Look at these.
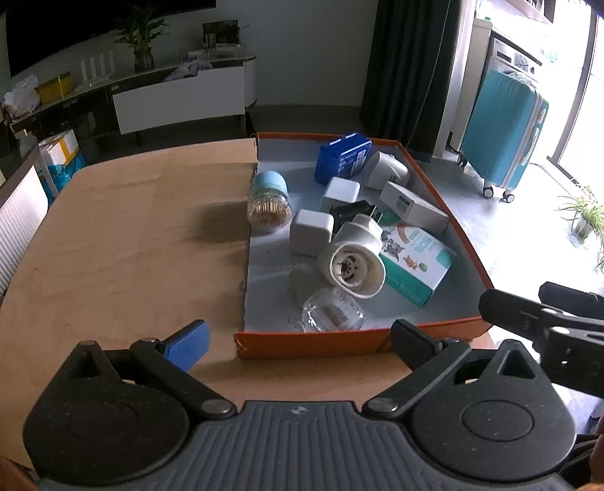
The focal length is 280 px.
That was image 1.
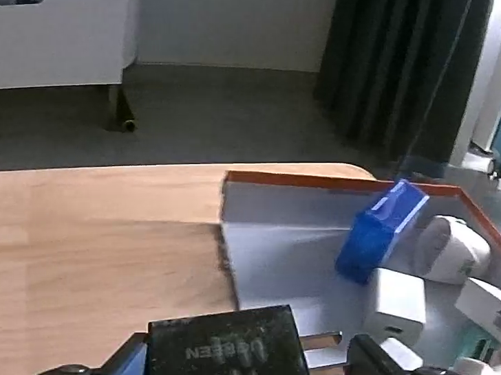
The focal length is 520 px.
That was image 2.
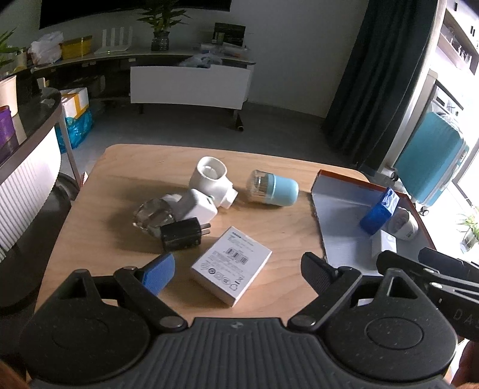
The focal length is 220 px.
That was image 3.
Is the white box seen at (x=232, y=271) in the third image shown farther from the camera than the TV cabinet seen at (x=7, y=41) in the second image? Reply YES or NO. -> NO
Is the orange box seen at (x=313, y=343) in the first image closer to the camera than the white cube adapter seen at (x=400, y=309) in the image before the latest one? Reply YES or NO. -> YES
